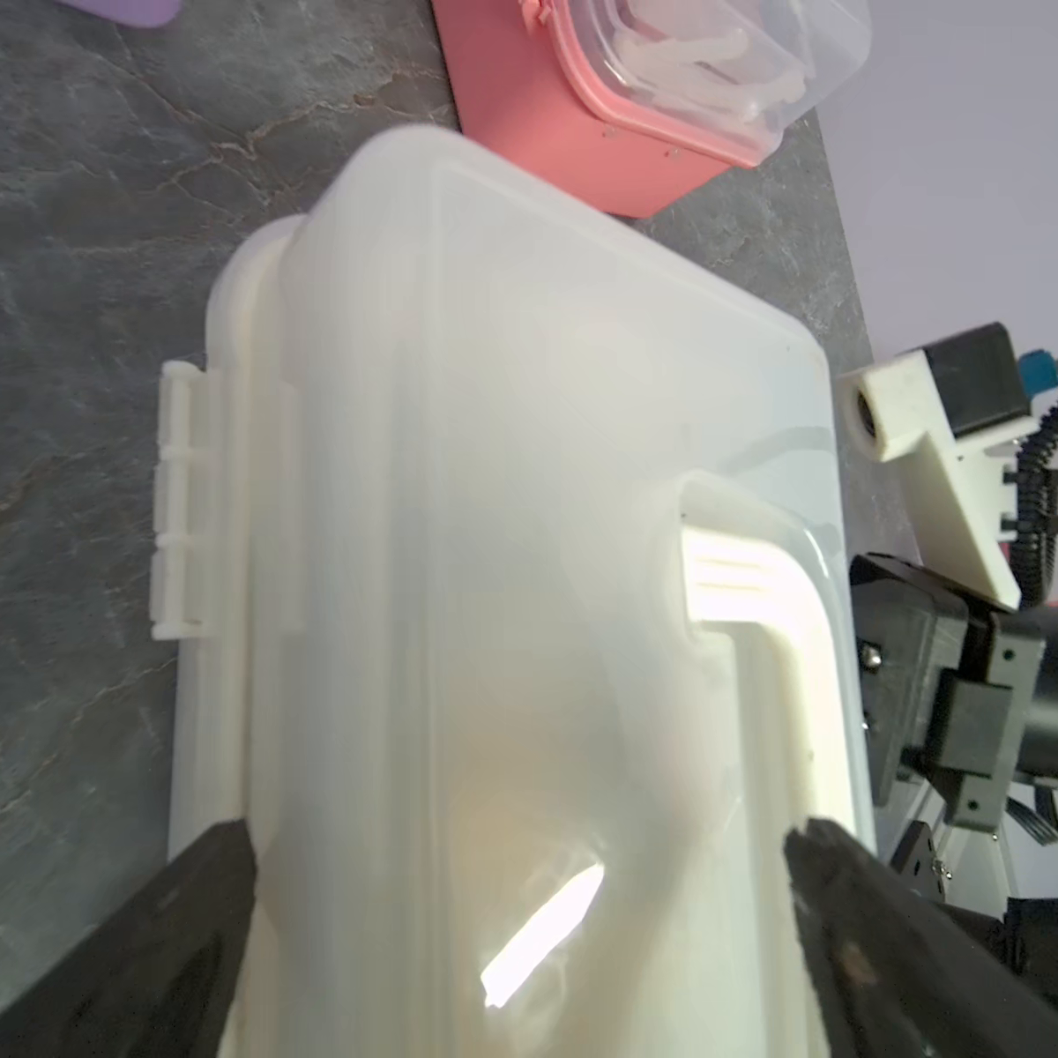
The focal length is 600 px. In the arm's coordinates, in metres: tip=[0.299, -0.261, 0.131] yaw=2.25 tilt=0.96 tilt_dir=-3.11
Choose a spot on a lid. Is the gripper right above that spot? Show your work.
Lid: pixel (701, 75)
Where the gripper would land: (262, 773)
Offset right in the picture ≈ 0.111 m
Offset up in the picture ≈ 0.242 m
Picture right, in the arm's axes = (cos(yaw), sin(yaw)) = (cos(2.25), sin(2.25)) = (-0.628, 0.778)
Picture up, in the arm's axes = (-sin(yaw), cos(yaw)) = (-0.778, -0.628)
Move = offset right · picture right + offset up · picture up = 0.111 · (-0.628, 0.778) + 0.242 · (-0.778, -0.628) = (-0.258, -0.066) m
Goal = tip + move = (0.299, -0.261) + (-0.258, -0.066) = (0.041, -0.327) m
Distance to move = √((-0.258)² + (-0.066)²) = 0.266 m
Lined up (within 0.02 m)? 0.266 ≥ 0.02, so no
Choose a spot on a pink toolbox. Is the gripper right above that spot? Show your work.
Pink toolbox: pixel (624, 97)
Where the gripper would land: (262, 773)
Offset right in the picture ≈ 0.081 m
Offset up in the picture ≈ 0.221 m
Picture right, in the arm's axes = (cos(yaw), sin(yaw)) = (cos(2.25), sin(2.25)) = (-0.628, 0.778)
Picture up, in the arm's axes = (-sin(yaw), cos(yaw)) = (-0.778, -0.628)
Move = offset right · picture right + offset up · picture up = 0.081 · (-0.628, 0.778) + 0.221 · (-0.778, -0.628) = (-0.223, -0.076) m
Goal = tip + move = (0.299, -0.261) + (-0.223, -0.076) = (0.076, -0.337) m
Distance to move = √((-0.223)² + (-0.076)²) = 0.236 m
Lined up (within 0.02 m)? 0.236 ≥ 0.02, so no
